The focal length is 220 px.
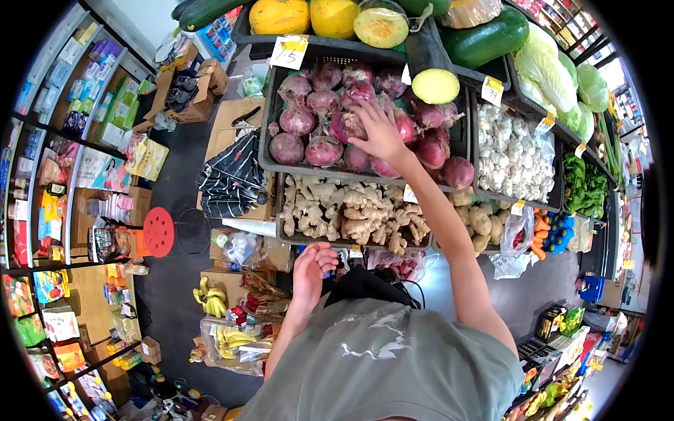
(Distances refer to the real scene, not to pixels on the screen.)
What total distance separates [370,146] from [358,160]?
4.54 inches

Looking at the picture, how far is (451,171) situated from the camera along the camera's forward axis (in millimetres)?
489

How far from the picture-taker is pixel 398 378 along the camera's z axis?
18.0 cm

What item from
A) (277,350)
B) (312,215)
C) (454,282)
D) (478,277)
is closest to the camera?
(478,277)

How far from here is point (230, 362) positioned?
1052 mm

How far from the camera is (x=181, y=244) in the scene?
61.25 inches

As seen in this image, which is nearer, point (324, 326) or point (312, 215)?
point (324, 326)

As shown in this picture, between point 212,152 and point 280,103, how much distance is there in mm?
327

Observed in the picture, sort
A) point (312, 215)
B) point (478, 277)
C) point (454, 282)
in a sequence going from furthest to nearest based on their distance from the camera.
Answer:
point (312, 215) > point (454, 282) > point (478, 277)

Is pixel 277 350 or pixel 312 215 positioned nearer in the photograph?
pixel 277 350

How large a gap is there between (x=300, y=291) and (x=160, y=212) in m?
1.265

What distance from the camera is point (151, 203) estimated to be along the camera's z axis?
1.535 m

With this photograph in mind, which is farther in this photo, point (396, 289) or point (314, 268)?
point (396, 289)

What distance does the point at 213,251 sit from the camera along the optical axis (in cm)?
118.1

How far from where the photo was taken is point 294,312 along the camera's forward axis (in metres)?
0.391

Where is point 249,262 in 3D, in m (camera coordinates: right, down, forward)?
(-0.449, 0.262, 1.174)

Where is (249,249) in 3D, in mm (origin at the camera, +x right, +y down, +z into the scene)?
(-411, 170, 1088)

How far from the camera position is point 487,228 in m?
0.710

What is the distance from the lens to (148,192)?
4.605 feet

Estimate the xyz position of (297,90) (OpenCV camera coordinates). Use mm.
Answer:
(-80, -336, 505)

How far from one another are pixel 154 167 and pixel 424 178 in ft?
6.850

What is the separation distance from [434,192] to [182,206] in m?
1.875

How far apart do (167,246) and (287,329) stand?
1.122 metres
